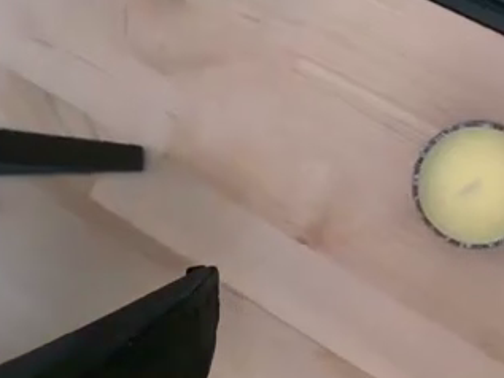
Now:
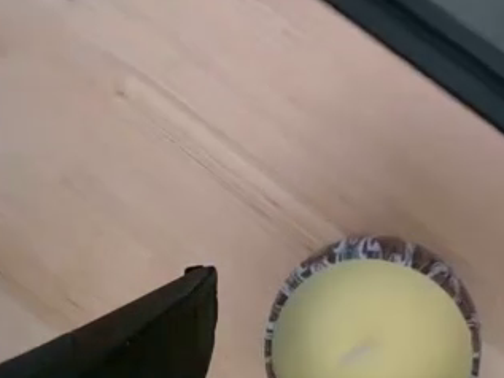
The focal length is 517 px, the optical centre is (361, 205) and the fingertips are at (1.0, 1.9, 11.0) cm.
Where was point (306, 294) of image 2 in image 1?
[434, 155]
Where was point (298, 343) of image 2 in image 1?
[433, 186]
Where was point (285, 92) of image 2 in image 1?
[396, 51]
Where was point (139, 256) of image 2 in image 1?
[320, 171]
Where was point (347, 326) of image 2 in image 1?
[461, 172]
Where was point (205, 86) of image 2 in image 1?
[346, 57]
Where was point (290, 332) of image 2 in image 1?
[428, 179]
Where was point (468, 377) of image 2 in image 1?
out of view
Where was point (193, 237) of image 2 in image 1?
[351, 152]
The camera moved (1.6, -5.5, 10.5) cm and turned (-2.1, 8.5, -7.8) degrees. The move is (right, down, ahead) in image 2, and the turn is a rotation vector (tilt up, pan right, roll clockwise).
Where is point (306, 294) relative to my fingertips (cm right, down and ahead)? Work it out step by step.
Match in image 1: (434, 155)
Lens distortion: small
Corrected for the turn = (434, 155) rotated by (2.1, -8.5, 7.8) degrees = (365, 142)
Disparity in y = 142 - 294 = -152 px
Pixels from centre = 142 - 205 = -63 px
Depth = (focal length * move down - pixels from centre * move ahead) / disparity = (517 * (-5.5) - (-63) * 10.5) / (-152) = (-2843.5 - (-661.5)) / (-152) = -2182 / (-152) = 14.4 cm
Right of the camera = (x - centre x) * depth / focal length = (306 - 361) * 14.4 / 517 = -1.5 cm
Down from the camera = (y - centre y) * depth / focal length = (294 - 205) * 14.4 / 517 = 2.5 cm
Offset = (right, down, depth) - fingertips = (-1.5, 2.5, 14.4) - (1.0, 1.9, 11.0) = (-2.5, 0.6, 3.4) cm
Between the fingers? no
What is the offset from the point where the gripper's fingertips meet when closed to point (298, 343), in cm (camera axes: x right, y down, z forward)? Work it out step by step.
Match in image 1: (433, 186)
Lens distortion: small
Corrected for the turn = (433, 186) rotated by (2.1, -8.5, 7.8) degrees = (359, 172)
Disparity in y = 172 - 343 = -171 px
Pixels from centre = 172 - 205 = -33 px
Depth = (focal length * move down - pixels from centre * move ahead) / disparity = (517 * (-5.5) - (-33) * 10.5) / (-171) = (-2843.5 - (-346.5)) / (-171) = -2497 / (-171) = 14.6 cm
Right of the camera = (x - centre x) * depth / focal length = (298 - 361) * 14.6 / 517 = -1.8 cm
Down from the camera = (y - centre y) * depth / focal length = (343 - 205) * 14.6 / 517 = 3.9 cm
Offset = (right, down, depth) - fingertips = (-1.8, 3.9, 14.6) - (1.0, 1.9, 11.0) = (-2.8, 2.0, 3.6) cm
Between the fingers? no
